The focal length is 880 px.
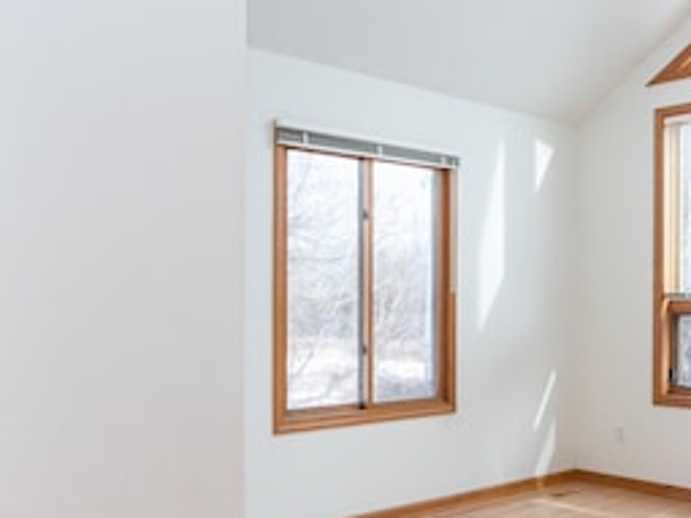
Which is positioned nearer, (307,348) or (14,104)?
(14,104)

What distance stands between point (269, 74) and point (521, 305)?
2.17 metres

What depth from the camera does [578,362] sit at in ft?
18.6

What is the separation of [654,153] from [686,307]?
37.8 inches

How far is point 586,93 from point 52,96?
13.6 feet

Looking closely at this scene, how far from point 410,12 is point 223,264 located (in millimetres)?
2496

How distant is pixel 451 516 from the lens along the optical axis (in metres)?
4.77

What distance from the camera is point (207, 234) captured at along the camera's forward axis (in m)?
2.14

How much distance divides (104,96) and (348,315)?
9.08 ft

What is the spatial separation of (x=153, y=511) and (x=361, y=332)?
2708 mm

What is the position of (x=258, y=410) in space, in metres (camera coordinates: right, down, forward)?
(-0.40, 0.72, 4.16)

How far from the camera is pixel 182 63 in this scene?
6.97ft

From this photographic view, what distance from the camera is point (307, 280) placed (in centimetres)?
446

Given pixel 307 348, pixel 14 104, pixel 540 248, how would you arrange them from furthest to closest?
1. pixel 540 248
2. pixel 307 348
3. pixel 14 104

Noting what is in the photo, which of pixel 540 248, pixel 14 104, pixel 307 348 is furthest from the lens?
pixel 540 248

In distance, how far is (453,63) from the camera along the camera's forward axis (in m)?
4.74

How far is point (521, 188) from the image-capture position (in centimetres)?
538

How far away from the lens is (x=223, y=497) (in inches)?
84.4

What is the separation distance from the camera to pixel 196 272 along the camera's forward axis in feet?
6.97

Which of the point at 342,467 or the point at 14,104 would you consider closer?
the point at 14,104

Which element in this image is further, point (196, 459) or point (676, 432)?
point (676, 432)

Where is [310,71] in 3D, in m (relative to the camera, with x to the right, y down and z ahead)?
(-0.16, -0.92, 4.40)

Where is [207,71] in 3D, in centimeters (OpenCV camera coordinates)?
(-33, -45, 217)
